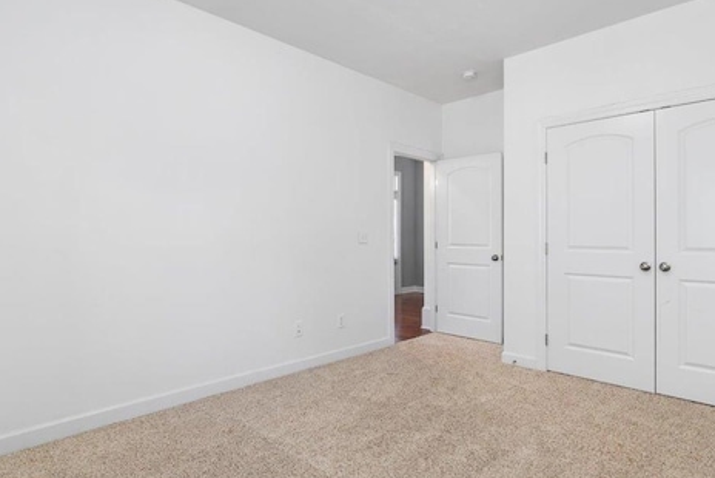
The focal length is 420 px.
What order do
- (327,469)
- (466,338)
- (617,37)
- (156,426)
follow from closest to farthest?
1. (327,469)
2. (156,426)
3. (617,37)
4. (466,338)

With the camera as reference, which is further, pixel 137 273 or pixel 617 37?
pixel 617 37

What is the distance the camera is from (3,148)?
2235 mm

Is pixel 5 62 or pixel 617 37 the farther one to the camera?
pixel 617 37

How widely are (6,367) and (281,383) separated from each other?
1.72m

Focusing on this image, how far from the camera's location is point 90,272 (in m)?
2.51

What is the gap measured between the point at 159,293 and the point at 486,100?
3.89 m

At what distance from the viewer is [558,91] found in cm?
352

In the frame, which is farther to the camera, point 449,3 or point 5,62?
point 449,3

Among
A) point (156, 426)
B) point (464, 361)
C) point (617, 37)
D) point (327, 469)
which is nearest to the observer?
point (327, 469)

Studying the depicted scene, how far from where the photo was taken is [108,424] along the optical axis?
255cm

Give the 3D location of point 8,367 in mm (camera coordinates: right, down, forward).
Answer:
(-1874, 692, 2232)

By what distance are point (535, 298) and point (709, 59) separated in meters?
2.06

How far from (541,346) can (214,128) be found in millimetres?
3180

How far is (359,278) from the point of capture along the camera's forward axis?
4.16 m

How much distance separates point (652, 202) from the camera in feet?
10.1

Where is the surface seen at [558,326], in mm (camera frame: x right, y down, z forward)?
(1687, 734, 3531)

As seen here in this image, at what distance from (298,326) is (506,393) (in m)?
1.73

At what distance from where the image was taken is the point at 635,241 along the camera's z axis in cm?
316

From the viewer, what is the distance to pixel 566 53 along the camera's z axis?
348 centimetres

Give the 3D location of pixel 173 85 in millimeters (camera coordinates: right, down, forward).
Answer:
(-1255, -1042, 2882)

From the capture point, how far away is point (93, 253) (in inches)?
99.4

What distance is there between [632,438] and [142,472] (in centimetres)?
264
